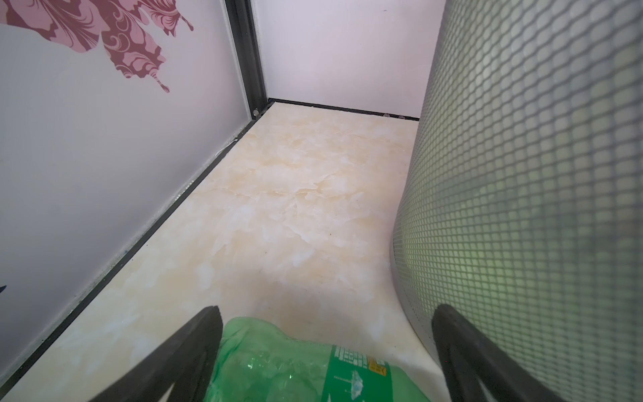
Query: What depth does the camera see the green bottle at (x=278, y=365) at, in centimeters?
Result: 11.0
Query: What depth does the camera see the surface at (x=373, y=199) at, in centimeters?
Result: 26.6
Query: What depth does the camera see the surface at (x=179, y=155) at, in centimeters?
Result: 32.3
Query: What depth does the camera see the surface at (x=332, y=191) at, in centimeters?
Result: 27.5
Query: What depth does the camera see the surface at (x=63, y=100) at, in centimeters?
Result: 20.0
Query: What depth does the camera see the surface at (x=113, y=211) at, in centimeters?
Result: 25.5
